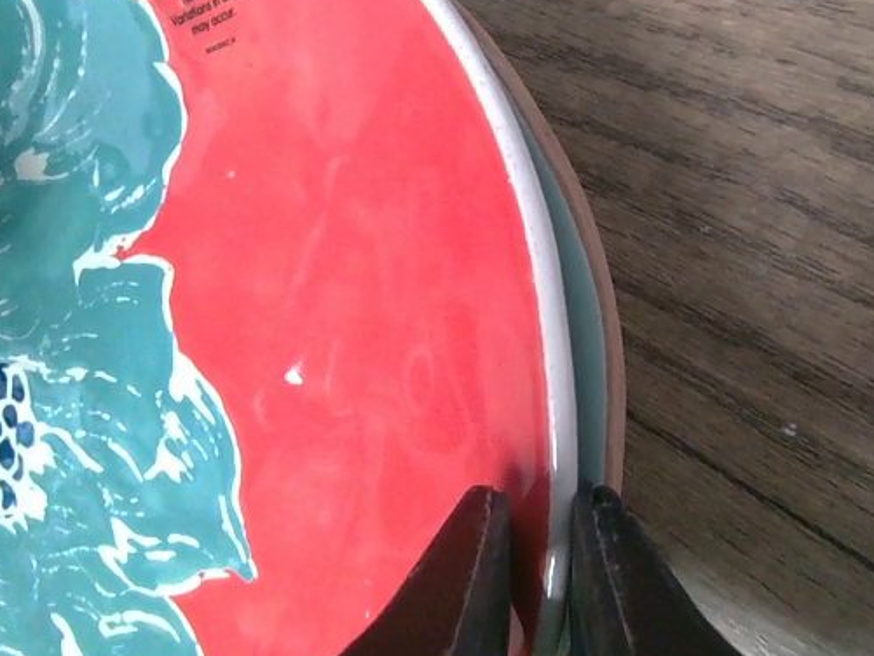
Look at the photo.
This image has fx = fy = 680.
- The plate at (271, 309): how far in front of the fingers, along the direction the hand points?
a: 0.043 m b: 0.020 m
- a
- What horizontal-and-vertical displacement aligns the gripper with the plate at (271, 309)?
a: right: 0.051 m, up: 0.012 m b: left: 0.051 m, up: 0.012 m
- b
